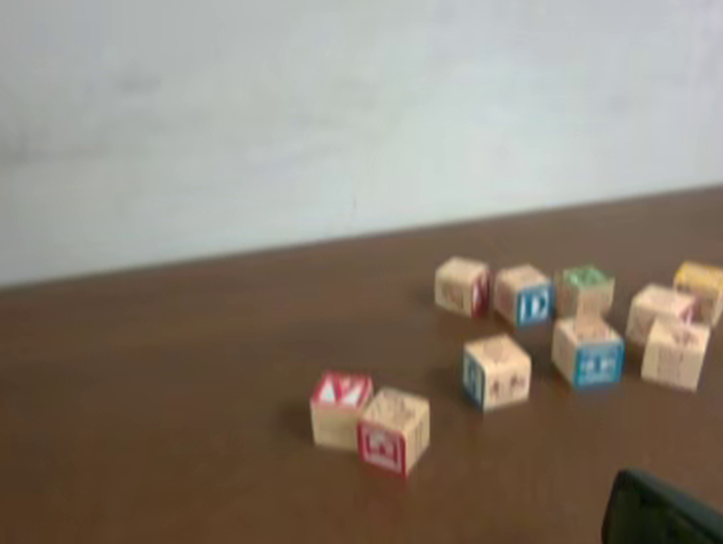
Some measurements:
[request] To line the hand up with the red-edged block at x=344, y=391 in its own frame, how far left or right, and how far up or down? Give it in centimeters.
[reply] 3.1 cm right, then 15.1 cm down.
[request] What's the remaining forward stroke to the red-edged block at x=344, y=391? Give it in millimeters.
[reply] Around 239 mm.
